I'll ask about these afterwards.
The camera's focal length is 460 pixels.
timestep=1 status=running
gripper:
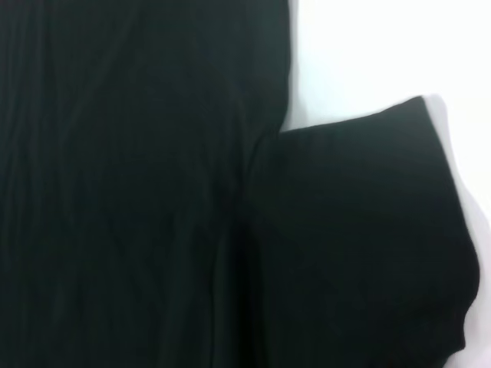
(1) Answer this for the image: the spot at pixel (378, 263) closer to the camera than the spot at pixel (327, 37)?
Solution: Yes
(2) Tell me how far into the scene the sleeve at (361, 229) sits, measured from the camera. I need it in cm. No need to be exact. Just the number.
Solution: 22
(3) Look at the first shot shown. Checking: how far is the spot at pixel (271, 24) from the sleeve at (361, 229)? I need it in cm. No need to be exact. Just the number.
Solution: 14
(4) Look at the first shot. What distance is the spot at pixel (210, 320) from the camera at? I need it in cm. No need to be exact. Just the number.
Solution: 24
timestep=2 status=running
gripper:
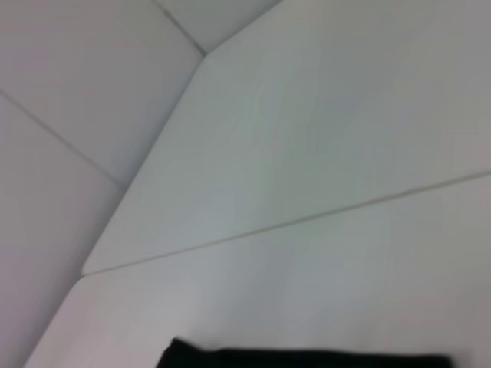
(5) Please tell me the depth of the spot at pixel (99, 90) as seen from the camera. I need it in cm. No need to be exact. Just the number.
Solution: 90
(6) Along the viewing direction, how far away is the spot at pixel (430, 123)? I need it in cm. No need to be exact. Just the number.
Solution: 40
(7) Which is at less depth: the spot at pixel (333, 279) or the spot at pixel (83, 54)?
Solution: spot at pixel (333, 279)
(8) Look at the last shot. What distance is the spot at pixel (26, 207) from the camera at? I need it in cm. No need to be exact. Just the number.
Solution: 77
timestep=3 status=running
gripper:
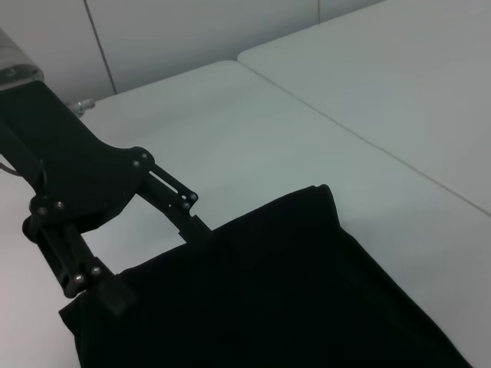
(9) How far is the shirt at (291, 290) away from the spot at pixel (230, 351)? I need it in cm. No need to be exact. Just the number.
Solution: 7
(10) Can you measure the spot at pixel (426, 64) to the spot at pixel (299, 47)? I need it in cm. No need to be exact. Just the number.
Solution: 21
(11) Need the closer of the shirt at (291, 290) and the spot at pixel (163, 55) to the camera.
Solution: shirt at (291, 290)
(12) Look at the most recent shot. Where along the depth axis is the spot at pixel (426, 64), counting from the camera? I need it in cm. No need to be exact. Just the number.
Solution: 66
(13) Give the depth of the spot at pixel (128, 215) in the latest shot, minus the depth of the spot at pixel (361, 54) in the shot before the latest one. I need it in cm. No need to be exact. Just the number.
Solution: -10
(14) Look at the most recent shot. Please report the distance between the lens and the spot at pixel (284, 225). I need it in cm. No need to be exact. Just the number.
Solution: 42
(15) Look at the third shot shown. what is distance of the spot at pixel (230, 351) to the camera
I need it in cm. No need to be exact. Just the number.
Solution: 33
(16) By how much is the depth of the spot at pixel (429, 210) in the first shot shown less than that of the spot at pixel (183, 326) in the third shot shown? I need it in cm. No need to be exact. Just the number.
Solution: 14
